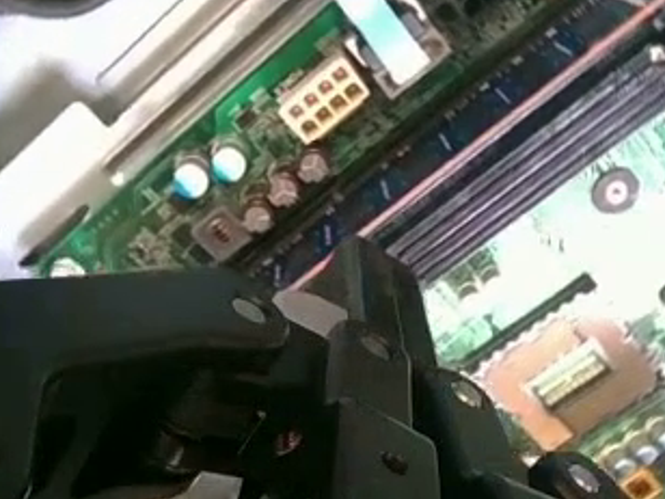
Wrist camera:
<question>camera to point (260,327) distance pls
In centimetres, please.</question>
<answer>~10.9 centimetres.</answer>
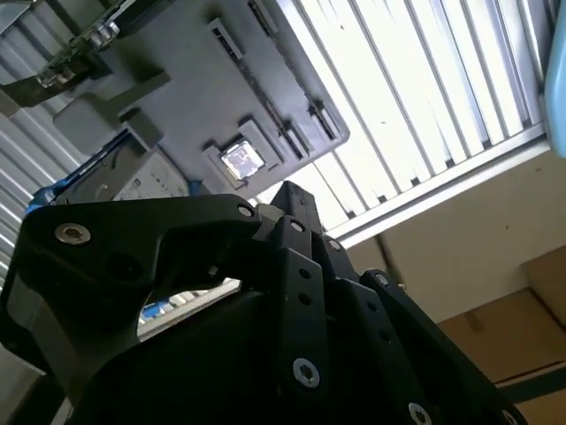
<question>camera to point (310,64) distance pls
In centimetres, please.</question>
<answer>~31.8 centimetres.</answer>
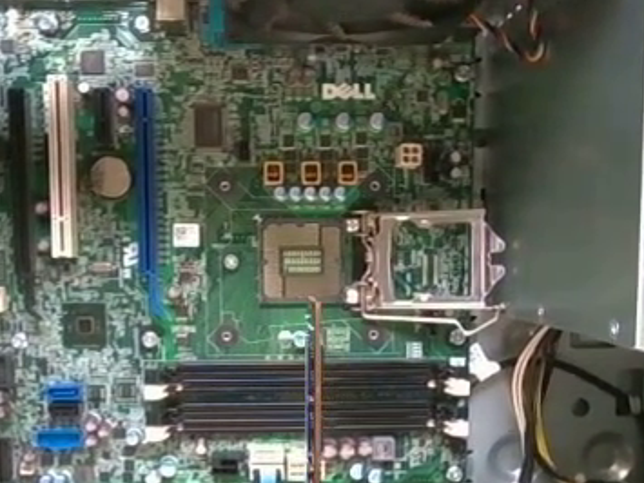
<question>camera to point (448,111) distance pls
In centimetres, please.</question>
<answer>~37.3 centimetres.</answer>
